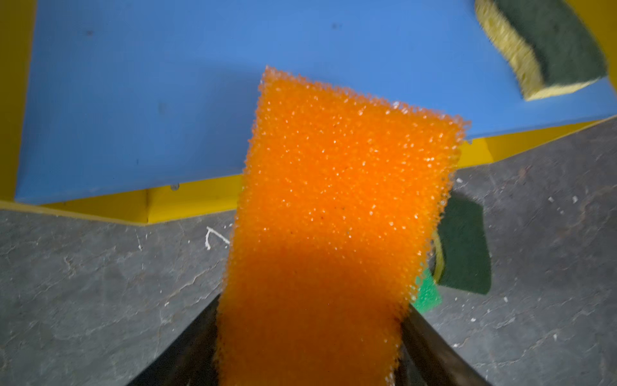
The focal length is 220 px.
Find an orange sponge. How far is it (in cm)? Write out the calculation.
Location: (333, 217)
Endpoints: (234, 224), (421, 272)
Size in the image = √((421 - 234)² + (272 - 224)²) = 193 px
Physical size ≈ 6.7 cm
Distance from the camera = focal length · physical size / size in the image = 220 · 6.7 / 193 = 7.6 cm
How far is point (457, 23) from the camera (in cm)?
20.6
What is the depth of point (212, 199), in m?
0.266
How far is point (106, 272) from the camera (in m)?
0.242
